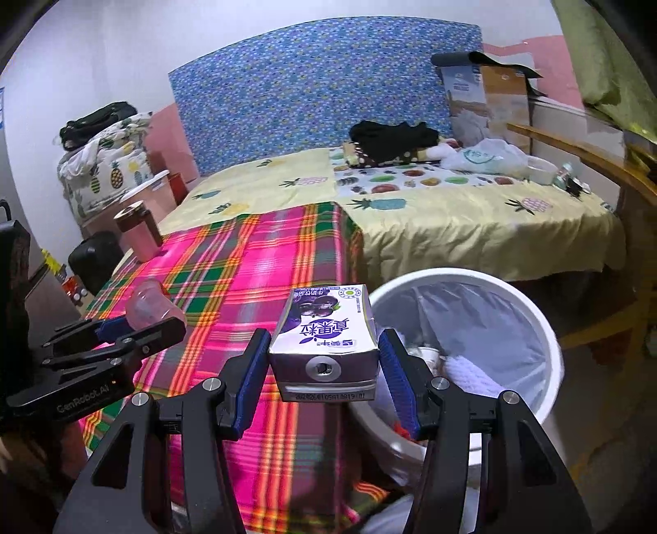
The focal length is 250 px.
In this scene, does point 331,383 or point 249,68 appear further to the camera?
point 249,68

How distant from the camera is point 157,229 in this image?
0.489 metres

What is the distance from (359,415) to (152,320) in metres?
0.184

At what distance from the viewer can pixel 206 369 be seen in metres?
0.254

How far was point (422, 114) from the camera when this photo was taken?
1.171 metres

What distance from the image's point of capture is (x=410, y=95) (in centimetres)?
111.3

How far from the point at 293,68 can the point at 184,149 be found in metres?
0.873

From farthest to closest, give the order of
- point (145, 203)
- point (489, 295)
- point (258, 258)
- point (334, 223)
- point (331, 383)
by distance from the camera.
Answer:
point (145, 203), point (334, 223), point (258, 258), point (489, 295), point (331, 383)

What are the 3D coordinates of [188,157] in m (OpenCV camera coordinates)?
(-0.890, -0.777, 1.406)

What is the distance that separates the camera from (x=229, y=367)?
87 mm

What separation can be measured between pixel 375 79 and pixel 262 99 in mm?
654

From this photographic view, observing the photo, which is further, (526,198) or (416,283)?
(526,198)

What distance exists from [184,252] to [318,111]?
1.171 meters

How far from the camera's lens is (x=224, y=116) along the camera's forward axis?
125.4cm

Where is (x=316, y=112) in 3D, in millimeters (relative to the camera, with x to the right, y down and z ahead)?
(-25, -913, 1235)

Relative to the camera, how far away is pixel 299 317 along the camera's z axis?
134 mm

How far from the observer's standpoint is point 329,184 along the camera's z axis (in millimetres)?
908
